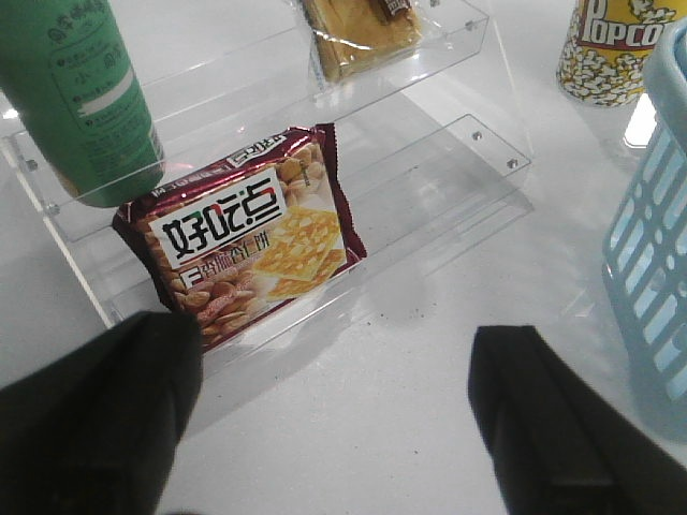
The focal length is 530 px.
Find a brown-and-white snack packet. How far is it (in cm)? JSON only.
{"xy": [242, 241], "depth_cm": 33.1}
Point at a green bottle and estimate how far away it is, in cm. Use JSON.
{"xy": [81, 97], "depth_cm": 27.0}
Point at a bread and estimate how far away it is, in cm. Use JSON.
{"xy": [354, 32], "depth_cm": 36.5}
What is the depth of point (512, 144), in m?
0.51
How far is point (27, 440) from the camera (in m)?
0.07
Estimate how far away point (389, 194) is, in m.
0.47
